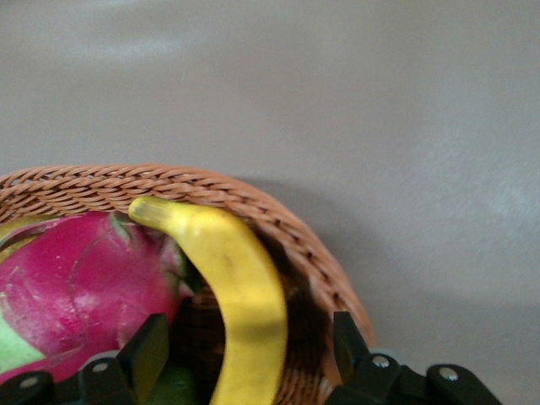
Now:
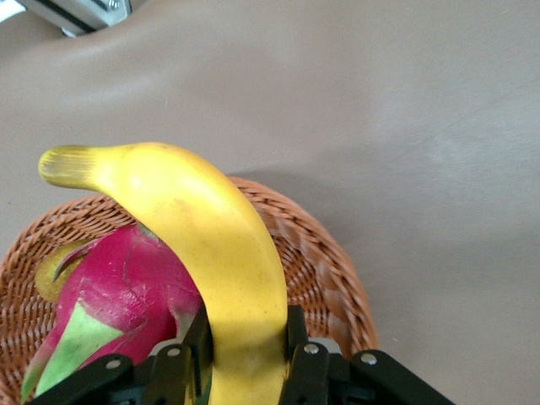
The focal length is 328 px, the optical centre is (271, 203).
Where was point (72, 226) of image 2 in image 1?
[37, 197]
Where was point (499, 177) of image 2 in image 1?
out of view
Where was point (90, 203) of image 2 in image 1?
[63, 175]
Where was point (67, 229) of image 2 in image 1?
[31, 199]
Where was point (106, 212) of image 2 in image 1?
[80, 189]
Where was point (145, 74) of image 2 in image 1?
[165, 39]
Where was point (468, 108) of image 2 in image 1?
out of view
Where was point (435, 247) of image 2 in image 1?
[474, 321]
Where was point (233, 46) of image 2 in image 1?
[273, 25]
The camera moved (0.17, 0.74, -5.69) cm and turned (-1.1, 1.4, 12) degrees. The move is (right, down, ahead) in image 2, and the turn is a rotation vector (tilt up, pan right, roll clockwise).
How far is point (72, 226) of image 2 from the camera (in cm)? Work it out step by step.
Same point in image 1: (37, 197)
Lens distortion: small
Without the rotation = (37, 197) rotated by (1.1, -1.4, -12) degrees = (28, 241)
Parallax in x = 28 − 72 = -44 px
Pixels from centre = 28 − 271 = -243 px
Depth = (focal length × move right − pixels from centre × move ahead) / parallax = (328 × 0.17 − (-243) × (-5.69)) / (-44) = (55.76 − 1382.67) / (-44) = -1326.91 / (-44) = 30.2 cm
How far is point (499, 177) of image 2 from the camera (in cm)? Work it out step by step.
Same point in image 1: out of view, so can't triangulate
Depth ≈ 25.7 cm
